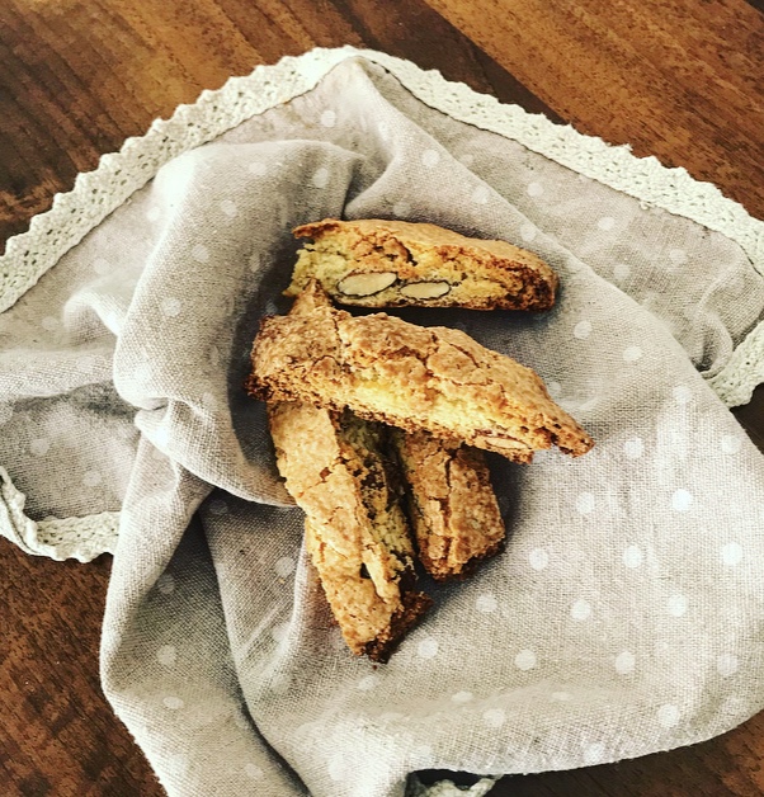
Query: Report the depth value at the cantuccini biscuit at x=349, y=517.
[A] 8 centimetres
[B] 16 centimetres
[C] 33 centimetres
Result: [C]
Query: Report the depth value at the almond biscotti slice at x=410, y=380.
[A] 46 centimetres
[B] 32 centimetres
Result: [B]
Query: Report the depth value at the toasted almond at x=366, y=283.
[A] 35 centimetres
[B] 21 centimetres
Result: [A]
